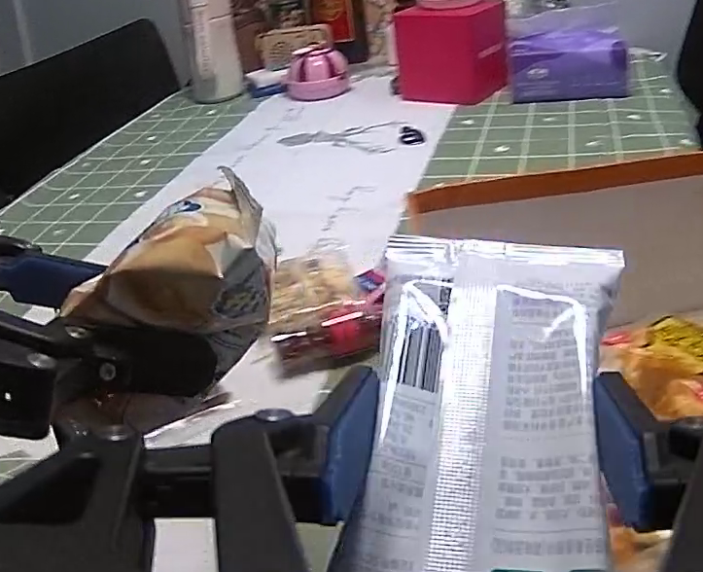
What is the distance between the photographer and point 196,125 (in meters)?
0.99

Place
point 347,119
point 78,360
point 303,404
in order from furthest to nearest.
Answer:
point 347,119
point 303,404
point 78,360

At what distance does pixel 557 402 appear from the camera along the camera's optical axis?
0.14m

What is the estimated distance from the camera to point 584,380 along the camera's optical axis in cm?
13.6

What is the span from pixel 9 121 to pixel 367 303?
0.72 m

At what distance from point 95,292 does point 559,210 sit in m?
0.28

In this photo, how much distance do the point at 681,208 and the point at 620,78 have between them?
1.617 feet

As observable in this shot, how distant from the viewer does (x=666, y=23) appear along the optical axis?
3.422 ft

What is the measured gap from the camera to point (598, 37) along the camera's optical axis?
831 mm

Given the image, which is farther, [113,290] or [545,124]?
[545,124]

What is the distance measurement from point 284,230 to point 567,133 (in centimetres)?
33.5

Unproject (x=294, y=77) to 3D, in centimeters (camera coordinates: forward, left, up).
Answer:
(100.0, 8.6, 29.0)

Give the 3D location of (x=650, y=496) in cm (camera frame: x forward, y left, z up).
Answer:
(9.1, -4.0, -3.0)

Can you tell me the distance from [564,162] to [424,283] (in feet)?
1.90

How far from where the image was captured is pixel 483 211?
1.316ft

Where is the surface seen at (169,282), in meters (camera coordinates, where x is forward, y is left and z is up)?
(0.194, 0.050, 0.000)

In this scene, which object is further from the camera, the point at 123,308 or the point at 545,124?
the point at 545,124

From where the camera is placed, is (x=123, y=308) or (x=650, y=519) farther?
(x=123, y=308)

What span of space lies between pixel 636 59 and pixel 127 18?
0.95m

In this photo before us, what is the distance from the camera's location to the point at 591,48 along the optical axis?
2.694 ft

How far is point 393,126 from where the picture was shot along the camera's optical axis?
0.86 meters

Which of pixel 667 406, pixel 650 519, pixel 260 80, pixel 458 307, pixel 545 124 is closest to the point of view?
pixel 650 519

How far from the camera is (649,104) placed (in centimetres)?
80.9
